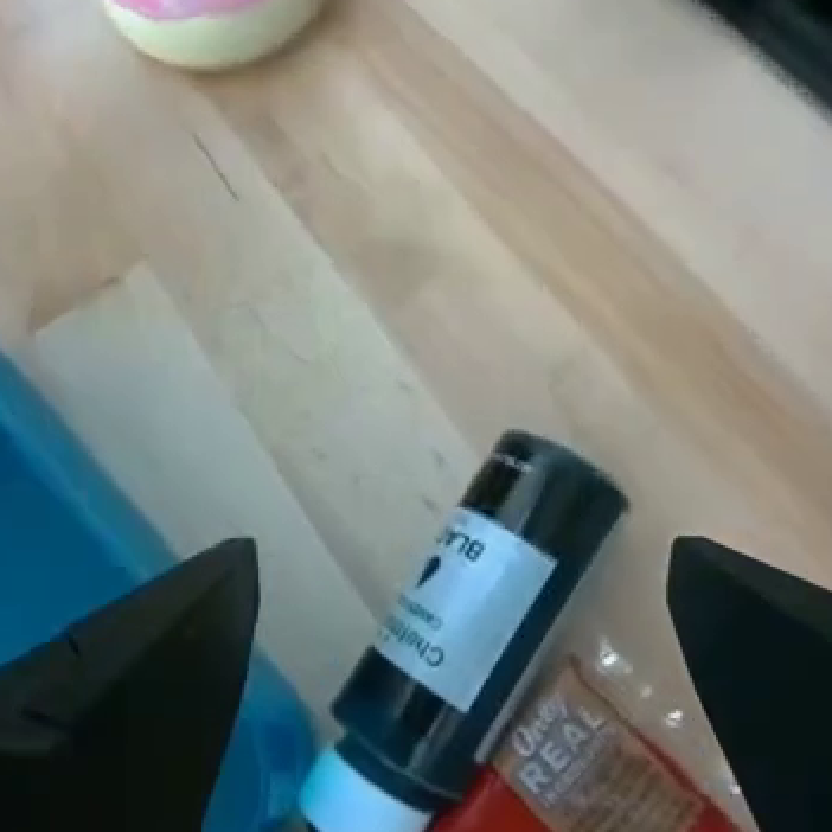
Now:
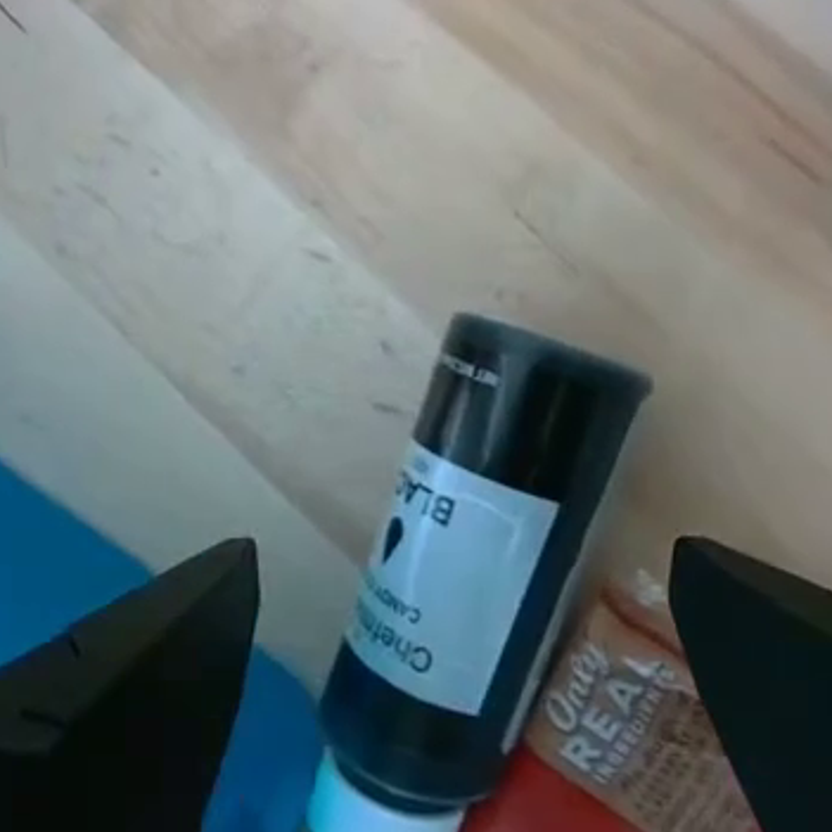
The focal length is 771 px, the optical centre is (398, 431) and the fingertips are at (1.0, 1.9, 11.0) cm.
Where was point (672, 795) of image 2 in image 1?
[599, 828]
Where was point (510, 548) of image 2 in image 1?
[518, 585]
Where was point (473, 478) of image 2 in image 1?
[499, 531]
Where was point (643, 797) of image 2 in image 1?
[577, 824]
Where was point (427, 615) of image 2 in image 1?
[447, 624]
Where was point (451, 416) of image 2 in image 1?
[490, 490]
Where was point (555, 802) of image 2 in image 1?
[506, 821]
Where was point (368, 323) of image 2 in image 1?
[429, 439]
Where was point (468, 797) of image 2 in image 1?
[446, 791]
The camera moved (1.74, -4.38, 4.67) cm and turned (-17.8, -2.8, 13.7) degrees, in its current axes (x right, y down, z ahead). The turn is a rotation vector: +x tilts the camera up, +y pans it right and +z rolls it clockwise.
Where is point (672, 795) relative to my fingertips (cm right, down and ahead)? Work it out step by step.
Match in image 1: (599, 828)
Lens distortion: small
Without the rotation = (599, 828) rotated by (17.8, 2.8, -13.7) degrees = (674, 508)
Parallax in y = 508 - 795 = -287 px
Pixels from centre = 508 - 431 = 77 px
Depth = (focal length * move down - pixels from centre * move ahead) / parallax = (771 * (-4.38) - 77 * 4.67) / (-287) = (-3376.98 - 359.59) / (-287) = -3736.57 / (-287) = 13.0 cm
Right of the camera = (x - centre x) * depth / focal length = (672 - 398) * 13.0 / 771 = 4.6 cm
Down from the camera = (y - centre y) * depth / focal length = (795 - 431) * 13.0 / 771 = 6.1 cm
From the fingertips = (right, down, depth) - fingertips = (4.6, 6.1, 13.0) - (1.0, 1.9, 11.0) = (3.6, 4.2, 2.0) cm
Between the fingers? no
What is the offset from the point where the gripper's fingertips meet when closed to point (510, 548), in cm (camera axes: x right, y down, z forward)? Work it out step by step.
Match in image 1: (518, 585)
Lens distortion: small
Without the rotation = (518, 585) rotated by (17.8, 2.8, -13.7) degrees = (560, 308)
Parallax in y = 308 - 548 = -240 px
Pixels from centre = 308 - 431 = -123 px
Depth = (focal length * move down - pixels from centre * move ahead) / parallax = (771 * (-4.38) - (-123) * 4.67) / (-240) = (-3376.98 - (-574.41)) / (-240) = -2802.57 / (-240) = 11.7 cm
Right of the camera = (x - centre x) * depth / focal length = (510 - 398) * 11.7 / 771 = 1.7 cm
Down from the camera = (y - centre y) * depth / focal length = (548 - 431) * 11.7 / 771 = 1.8 cm
From the fingertips = (right, down, depth) - fingertips = (1.7, 1.8, 11.7) - (1.0, 1.9, 11.0) = (0.7, -0.1, 0.7) cm
Between the fingers? maybe
